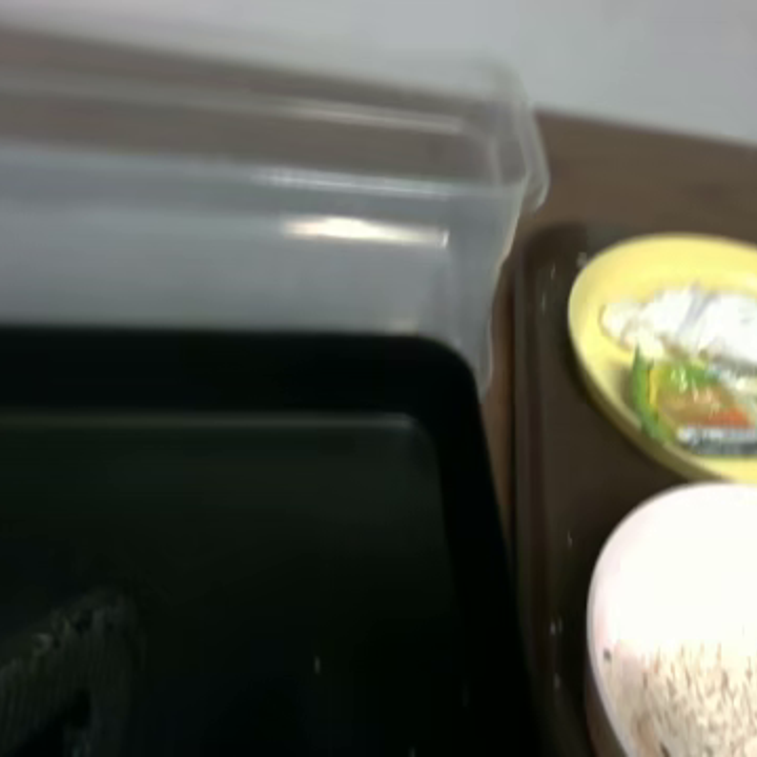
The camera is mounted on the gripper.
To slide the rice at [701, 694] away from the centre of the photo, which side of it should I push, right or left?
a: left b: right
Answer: a
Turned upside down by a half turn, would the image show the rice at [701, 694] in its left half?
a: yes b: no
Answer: a
